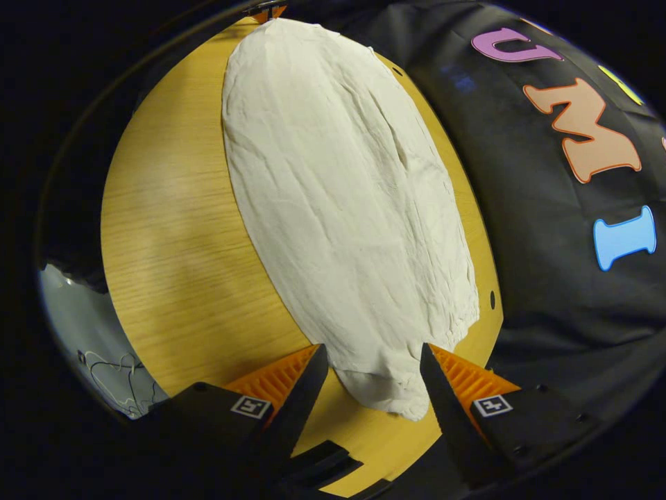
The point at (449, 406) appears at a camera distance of 7.1 cm.
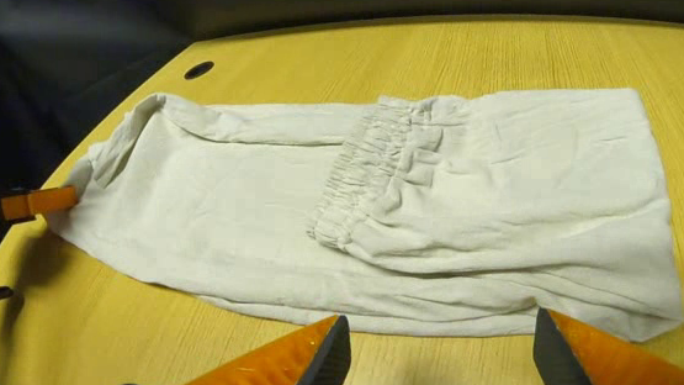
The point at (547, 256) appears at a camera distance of 19.4 cm.
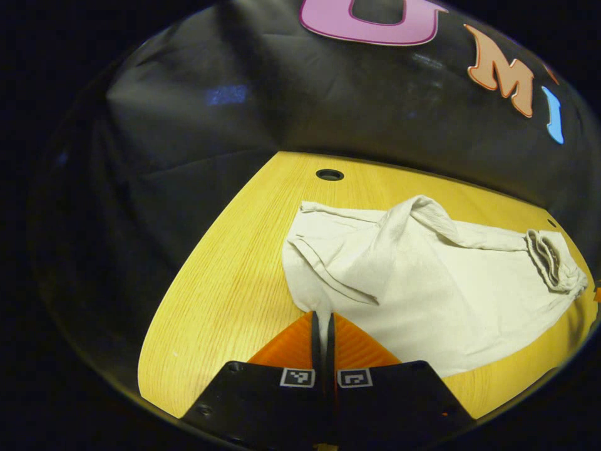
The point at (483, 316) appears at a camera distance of 11.3 cm.
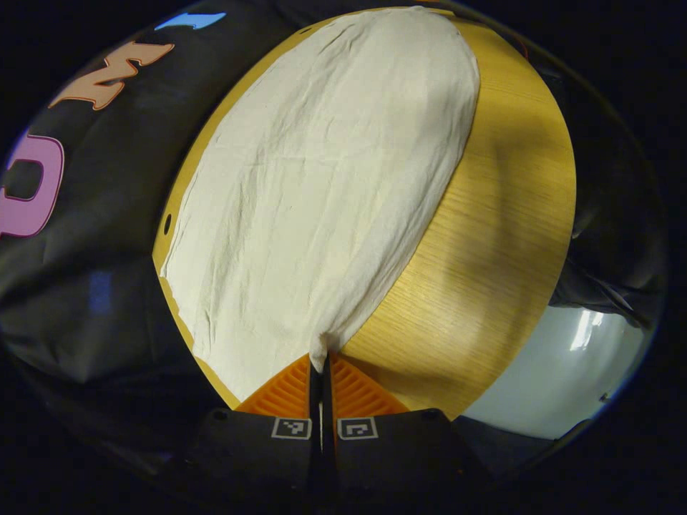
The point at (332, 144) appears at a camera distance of 15.6 cm.
